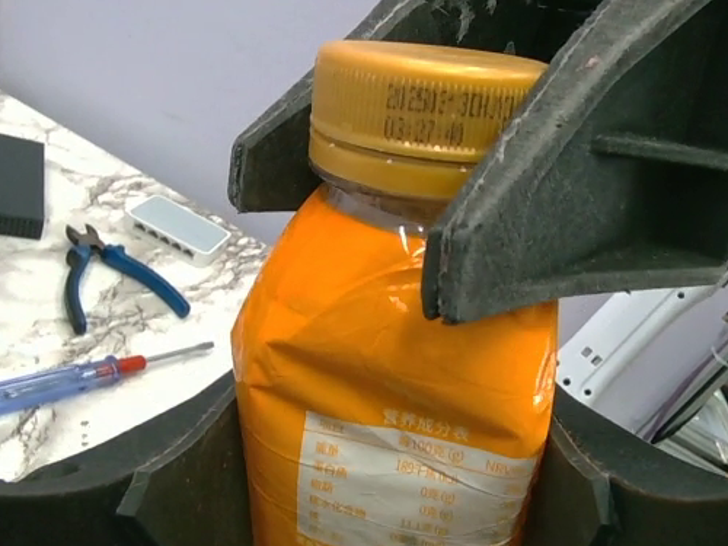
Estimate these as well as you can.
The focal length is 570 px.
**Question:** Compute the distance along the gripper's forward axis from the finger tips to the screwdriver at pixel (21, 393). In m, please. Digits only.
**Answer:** 0.129

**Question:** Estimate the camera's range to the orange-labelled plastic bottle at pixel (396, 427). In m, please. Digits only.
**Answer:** 0.087

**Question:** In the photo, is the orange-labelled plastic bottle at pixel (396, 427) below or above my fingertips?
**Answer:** below

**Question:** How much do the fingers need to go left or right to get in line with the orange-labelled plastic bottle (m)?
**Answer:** 0.004 right

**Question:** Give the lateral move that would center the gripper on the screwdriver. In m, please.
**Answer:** 0.283 left

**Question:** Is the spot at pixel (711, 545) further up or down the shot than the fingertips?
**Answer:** down

